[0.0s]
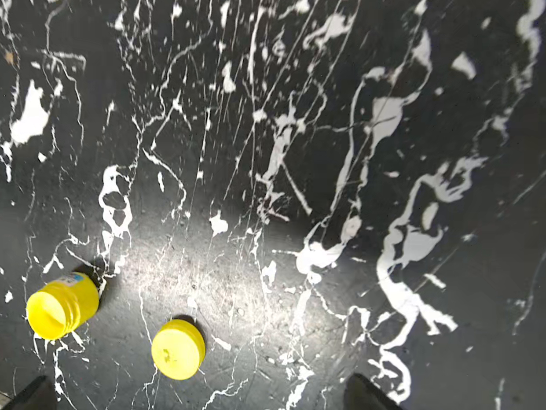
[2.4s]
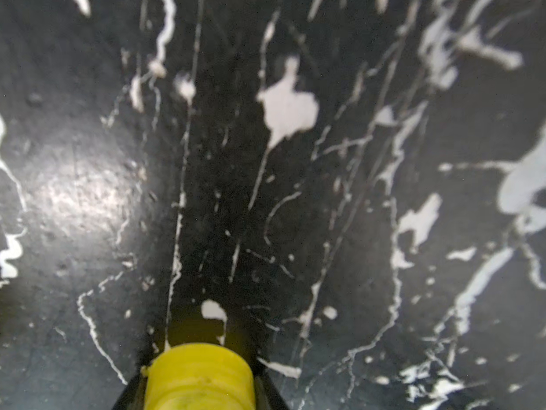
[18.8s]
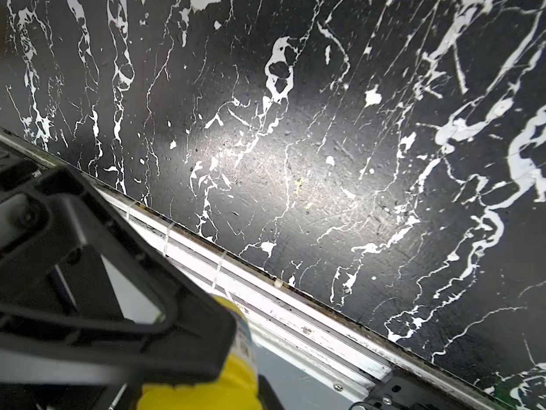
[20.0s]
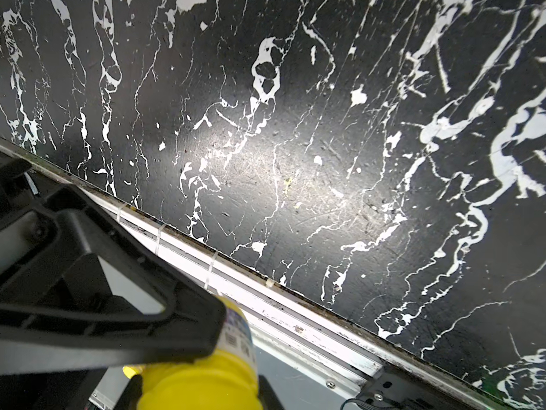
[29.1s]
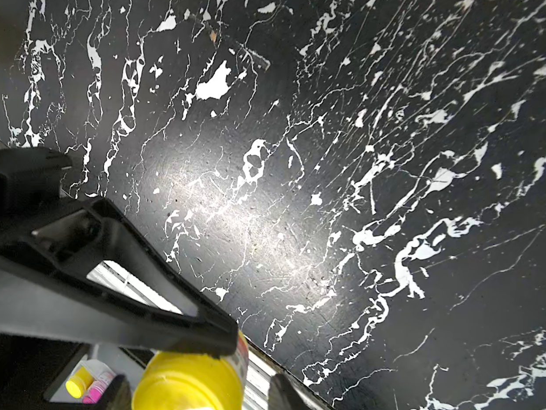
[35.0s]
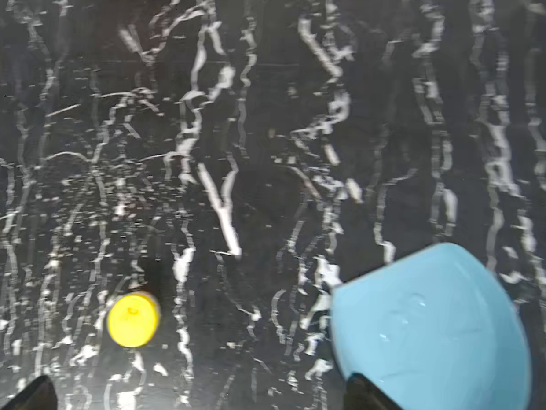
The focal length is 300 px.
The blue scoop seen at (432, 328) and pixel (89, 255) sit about 29 cm from each other.
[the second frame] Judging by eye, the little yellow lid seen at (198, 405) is 7 cm from the camera.
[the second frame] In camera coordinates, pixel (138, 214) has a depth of 6 cm.
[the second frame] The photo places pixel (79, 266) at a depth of 7 cm.
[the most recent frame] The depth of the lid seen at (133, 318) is 18 cm.
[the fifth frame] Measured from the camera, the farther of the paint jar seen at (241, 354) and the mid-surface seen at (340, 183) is the mid-surface.
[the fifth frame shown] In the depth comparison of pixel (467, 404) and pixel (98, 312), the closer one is pixel (98, 312).
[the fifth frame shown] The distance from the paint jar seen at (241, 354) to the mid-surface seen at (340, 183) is 22 cm.
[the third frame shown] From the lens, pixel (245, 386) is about 7 cm away.
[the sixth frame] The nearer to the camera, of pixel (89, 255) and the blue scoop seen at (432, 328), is pixel (89, 255).
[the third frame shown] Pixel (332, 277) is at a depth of 31 cm.
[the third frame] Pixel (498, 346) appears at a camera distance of 29 cm.
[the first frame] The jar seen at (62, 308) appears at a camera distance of 15 cm.
